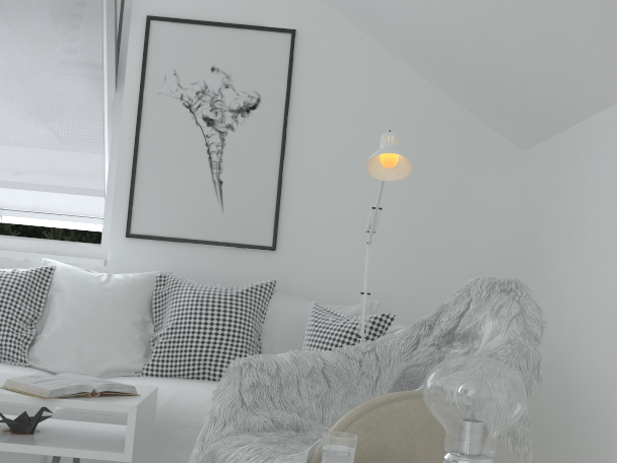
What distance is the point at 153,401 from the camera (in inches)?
113

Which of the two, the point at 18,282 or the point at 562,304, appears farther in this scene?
the point at 18,282

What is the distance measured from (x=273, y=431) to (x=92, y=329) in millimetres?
1476

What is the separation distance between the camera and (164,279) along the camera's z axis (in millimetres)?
3936

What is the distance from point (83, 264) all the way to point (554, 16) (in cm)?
246

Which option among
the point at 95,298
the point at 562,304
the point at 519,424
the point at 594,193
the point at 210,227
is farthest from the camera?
the point at 210,227

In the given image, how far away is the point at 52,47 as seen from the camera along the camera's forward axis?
4.40m

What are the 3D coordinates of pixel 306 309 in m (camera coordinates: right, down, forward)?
(-0.01, 0.33, 3.84)

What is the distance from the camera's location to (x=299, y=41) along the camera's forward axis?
437 cm

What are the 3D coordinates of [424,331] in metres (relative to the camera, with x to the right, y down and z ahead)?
(0.34, 0.29, 2.65)

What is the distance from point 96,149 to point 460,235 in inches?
74.7

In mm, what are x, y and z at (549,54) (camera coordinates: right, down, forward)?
(845, -620, 3193)

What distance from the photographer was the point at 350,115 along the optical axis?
14.3 feet

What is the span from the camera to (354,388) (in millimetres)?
2625

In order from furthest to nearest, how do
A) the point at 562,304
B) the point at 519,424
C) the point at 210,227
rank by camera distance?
1. the point at 210,227
2. the point at 562,304
3. the point at 519,424

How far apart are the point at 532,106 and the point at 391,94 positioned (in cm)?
83

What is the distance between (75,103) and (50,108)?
136 mm

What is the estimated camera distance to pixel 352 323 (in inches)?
136

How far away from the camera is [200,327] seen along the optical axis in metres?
3.70

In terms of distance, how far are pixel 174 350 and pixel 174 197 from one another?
918mm

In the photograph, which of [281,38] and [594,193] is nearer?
[594,193]

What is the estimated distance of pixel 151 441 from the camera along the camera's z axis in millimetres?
3186

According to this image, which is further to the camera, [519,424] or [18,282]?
[18,282]
